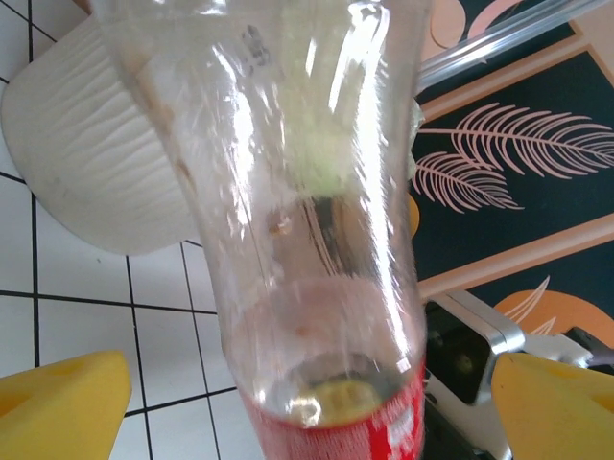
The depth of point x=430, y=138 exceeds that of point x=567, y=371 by 718 millimetres.
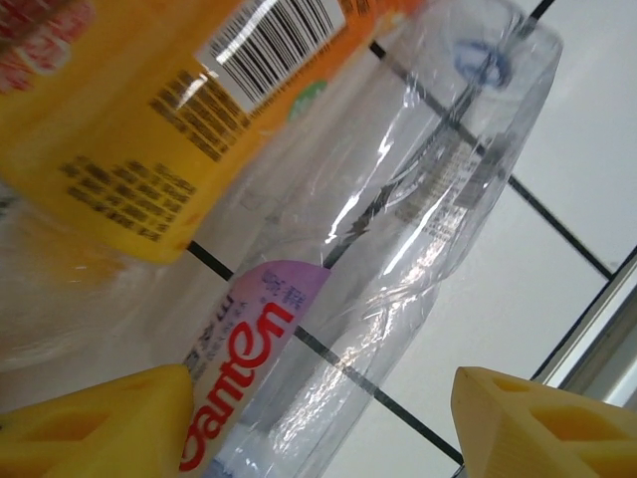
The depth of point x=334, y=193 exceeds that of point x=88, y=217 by 65 millimetres.
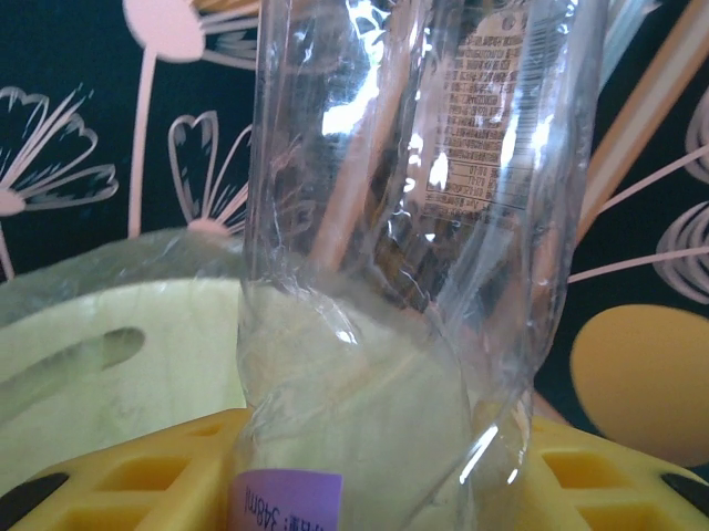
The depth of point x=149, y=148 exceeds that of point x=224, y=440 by 242 millimetres.
